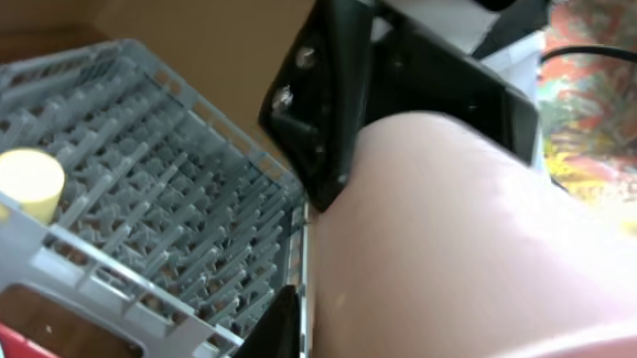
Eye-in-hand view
### What is the depth value of the point at [570, 9]?
(A) 271 millimeters
(B) 1199 millimeters
(C) 570 millimeters
(D) 2525 millimeters
(D) 2525 millimeters

### How much distance separates the camera from the rack near [136, 197]?
(A) 1103 millimeters
(B) 538 millimeters
(C) 128 millimeters
(D) 262 millimeters
(B) 538 millimeters

### What's the depth of the yellow cup near [24, 180] in this frame?
(A) 3232 millimeters
(B) 1509 millimeters
(C) 705 millimeters
(D) 329 millimeters
(D) 329 millimeters

